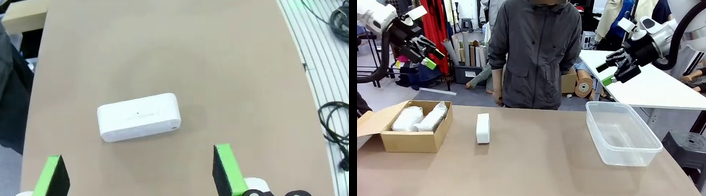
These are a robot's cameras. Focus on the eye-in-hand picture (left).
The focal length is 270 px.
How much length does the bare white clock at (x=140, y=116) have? 13.1 cm
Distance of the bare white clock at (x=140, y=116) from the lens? 42.6 cm
